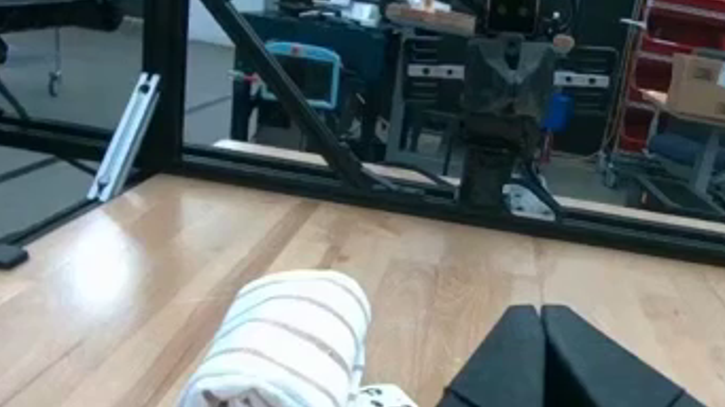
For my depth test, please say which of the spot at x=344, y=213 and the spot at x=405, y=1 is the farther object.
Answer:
spot at x=405, y=1
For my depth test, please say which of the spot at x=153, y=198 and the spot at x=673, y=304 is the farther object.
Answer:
spot at x=153, y=198
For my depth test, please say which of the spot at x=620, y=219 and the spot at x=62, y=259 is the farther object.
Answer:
spot at x=620, y=219
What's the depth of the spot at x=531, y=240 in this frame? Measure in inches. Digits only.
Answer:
28.1
